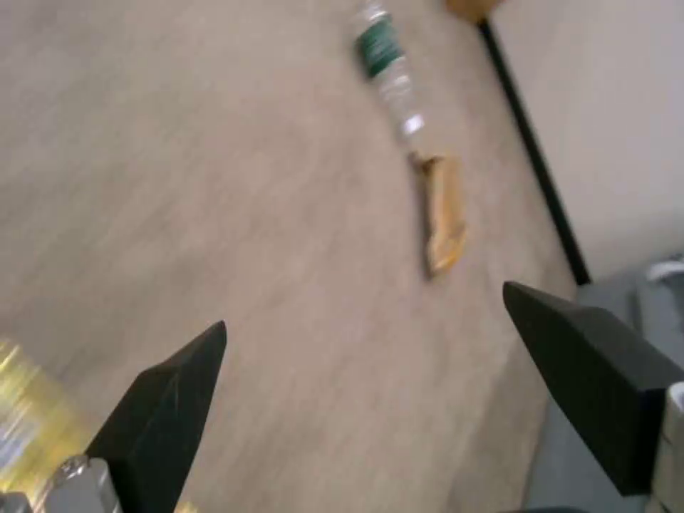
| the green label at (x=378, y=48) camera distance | 54.6 centimetres |
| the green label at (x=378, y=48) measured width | 6.2 centimetres |
